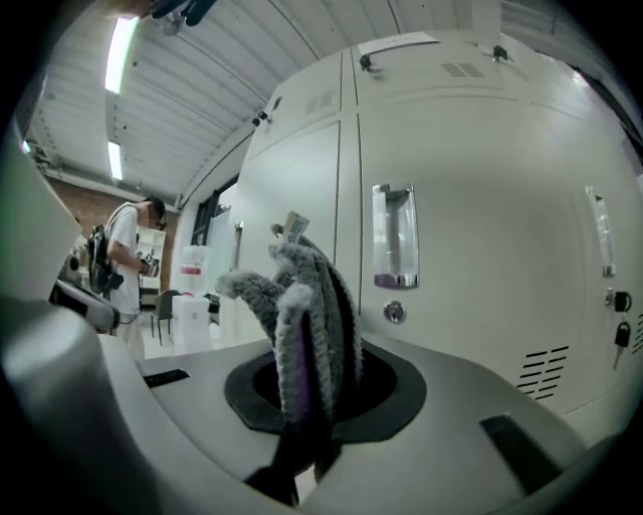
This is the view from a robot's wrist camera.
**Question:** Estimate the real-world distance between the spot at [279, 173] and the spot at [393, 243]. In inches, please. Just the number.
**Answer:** 9.0

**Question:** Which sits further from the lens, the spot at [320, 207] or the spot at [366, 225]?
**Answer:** spot at [320, 207]

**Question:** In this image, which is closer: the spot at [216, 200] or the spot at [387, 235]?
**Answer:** spot at [387, 235]

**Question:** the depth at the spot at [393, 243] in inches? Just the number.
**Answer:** 5.4

